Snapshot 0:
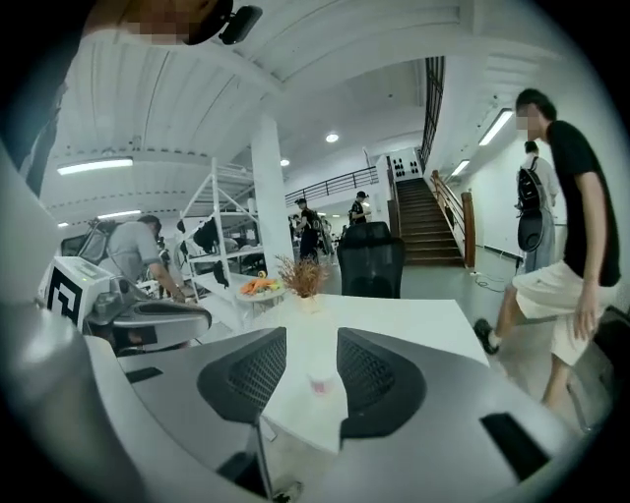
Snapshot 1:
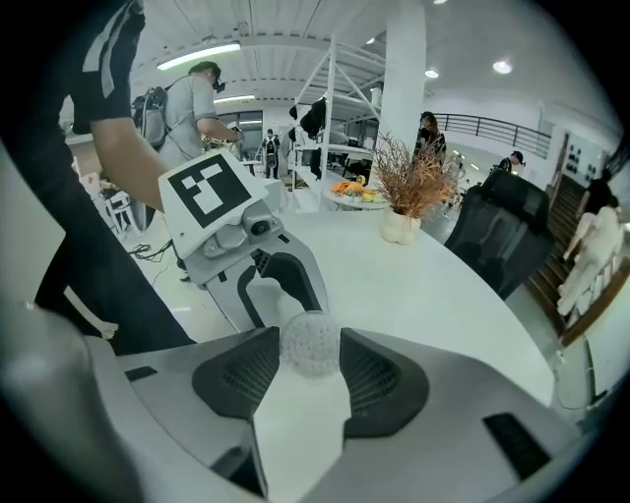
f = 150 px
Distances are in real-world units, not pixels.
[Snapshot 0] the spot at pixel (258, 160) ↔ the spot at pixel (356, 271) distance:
1.55 m
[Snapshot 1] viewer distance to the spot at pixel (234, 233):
0.12 m
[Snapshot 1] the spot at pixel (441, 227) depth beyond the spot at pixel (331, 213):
1.57 m
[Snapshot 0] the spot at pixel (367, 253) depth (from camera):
1.04 m
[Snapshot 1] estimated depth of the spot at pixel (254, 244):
0.14 m
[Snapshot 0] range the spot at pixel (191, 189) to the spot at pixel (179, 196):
0.65 m
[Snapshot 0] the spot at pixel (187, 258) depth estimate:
2.39 m
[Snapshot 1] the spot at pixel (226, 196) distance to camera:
0.11 m
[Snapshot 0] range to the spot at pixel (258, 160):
1.45 m
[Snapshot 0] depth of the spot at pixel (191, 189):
2.94 m
